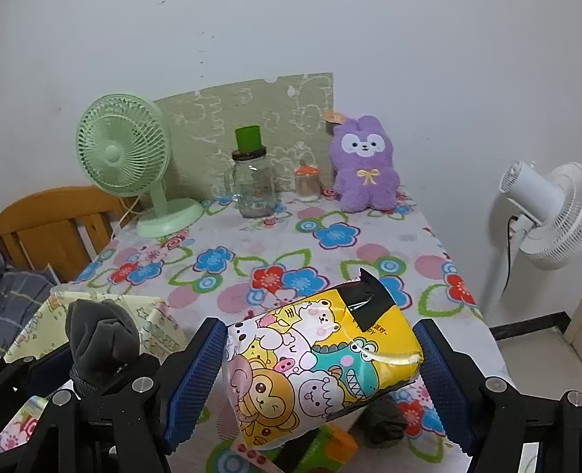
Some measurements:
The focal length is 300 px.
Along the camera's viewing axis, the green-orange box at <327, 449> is 18.3 centimetres out.
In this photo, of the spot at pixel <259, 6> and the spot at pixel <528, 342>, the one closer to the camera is the spot at pixel <259, 6>.
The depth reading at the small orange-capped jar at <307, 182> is 66.1 centimetres.
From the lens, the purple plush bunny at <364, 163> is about 58.9 centimetres away.
